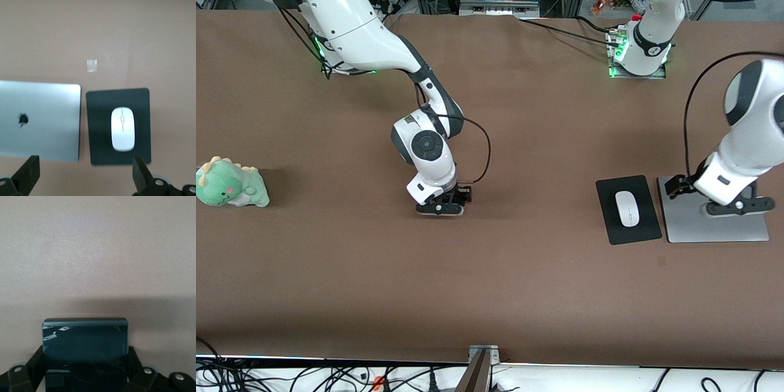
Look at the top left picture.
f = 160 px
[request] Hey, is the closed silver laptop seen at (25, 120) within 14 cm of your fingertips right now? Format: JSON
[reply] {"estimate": false}
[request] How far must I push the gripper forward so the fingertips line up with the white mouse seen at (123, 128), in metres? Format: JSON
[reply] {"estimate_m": 0.244}
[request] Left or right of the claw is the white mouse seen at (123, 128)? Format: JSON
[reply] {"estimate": "right"}
